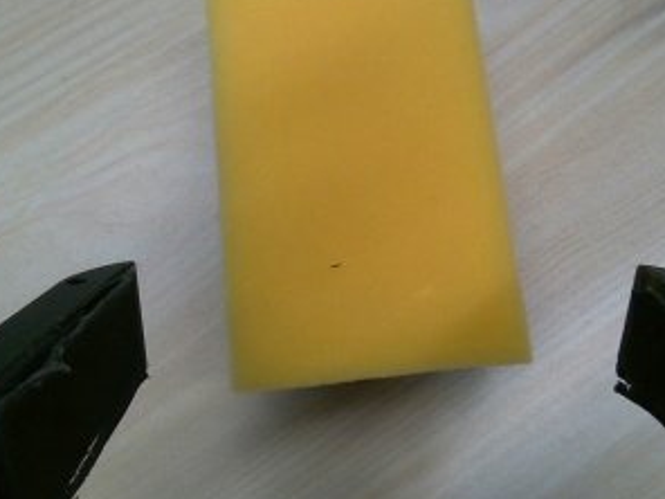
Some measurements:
Give me the range from the camera to the surface at (187, 482). (in centimetres) No need to be exact. Just the number. Answer: 14
What is the distance between the camera and the surface at (160, 93)? (in centimetres) No need to be exact. Just the number. Answer: 16
Tell me how far into the scene the surface at (511, 144) sits, measured from the camera. (in centimetres) No need to be exact. Just the number. Answer: 15
